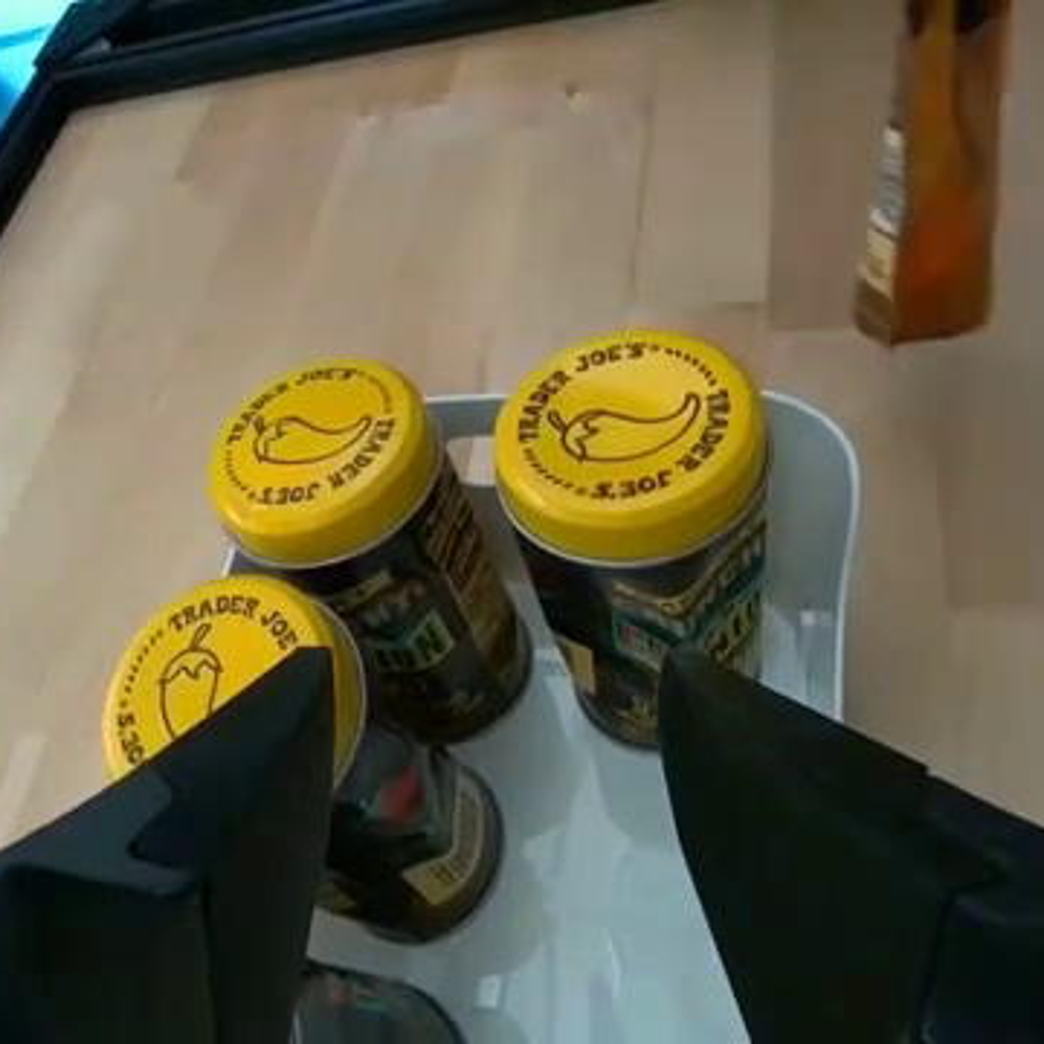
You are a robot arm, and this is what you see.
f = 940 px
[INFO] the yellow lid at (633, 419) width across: 5 cm
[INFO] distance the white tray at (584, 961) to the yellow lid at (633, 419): 13 cm
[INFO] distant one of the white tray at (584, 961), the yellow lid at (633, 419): the white tray
